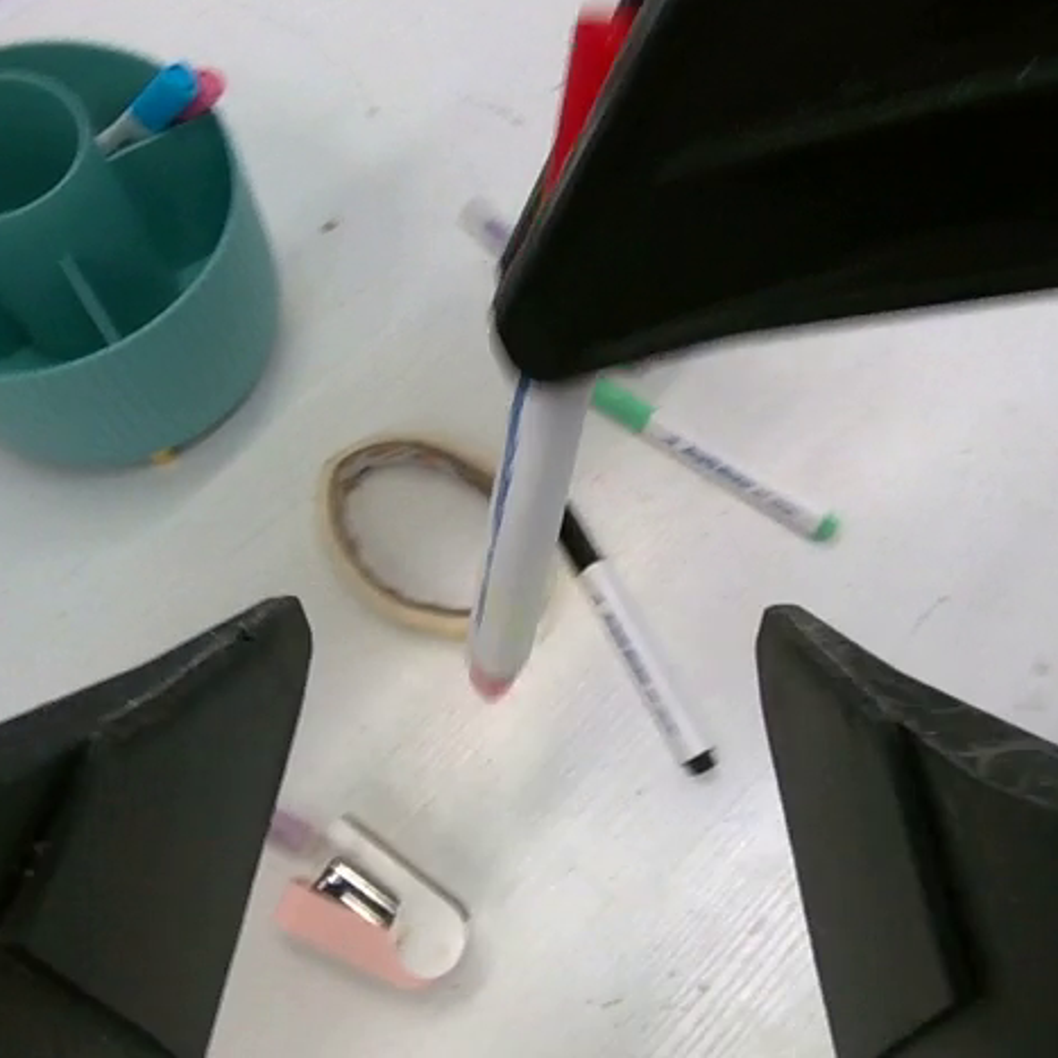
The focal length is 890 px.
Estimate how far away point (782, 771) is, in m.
0.136
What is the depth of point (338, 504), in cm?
37.4
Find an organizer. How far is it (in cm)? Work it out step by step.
Pixel: (75, 297)
Opposite edges: (65, 44), (65, 463)
Size in pixels = 463 - 44 = 419 px
True size ≈ 16.2 cm
Depth = focal length * true size / size in pixels = 890 * 16.2 / 419 = 34.4 cm
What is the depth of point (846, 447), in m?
0.401
